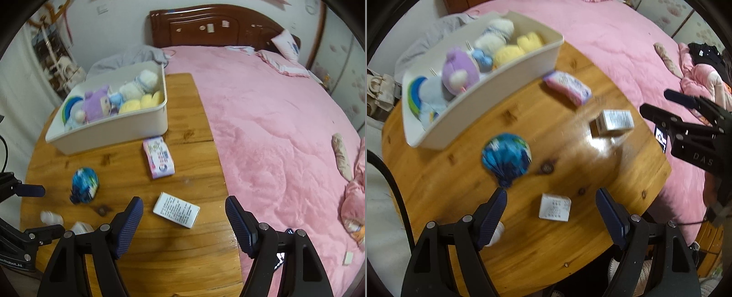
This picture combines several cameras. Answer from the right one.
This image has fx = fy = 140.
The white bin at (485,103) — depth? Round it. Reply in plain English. From the lens, the white bin at (485,103) is about 20 centimetres away.
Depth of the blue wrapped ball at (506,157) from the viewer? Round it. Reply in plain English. The camera is separated from the blue wrapped ball at (506,157) by 19 centimetres.
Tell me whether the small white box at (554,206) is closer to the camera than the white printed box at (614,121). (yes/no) Yes.
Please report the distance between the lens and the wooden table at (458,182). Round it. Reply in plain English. The distance between the lens and the wooden table at (458,182) is 21 centimetres.
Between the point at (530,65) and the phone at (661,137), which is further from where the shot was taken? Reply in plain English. Comparing how far the phone at (661,137) and the point at (530,65) are from the camera, the farther is the phone at (661,137).
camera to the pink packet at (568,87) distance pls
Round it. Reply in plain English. The distance between the lens and the pink packet at (568,87) is 22 centimetres.
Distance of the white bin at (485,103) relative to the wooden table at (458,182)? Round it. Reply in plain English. In the real scene, the wooden table at (458,182) and the white bin at (485,103) are separated by 15 centimetres, point to point.
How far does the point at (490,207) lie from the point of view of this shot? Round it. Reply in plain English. In camera coordinates, the point at (490,207) has a depth of 9 centimetres.
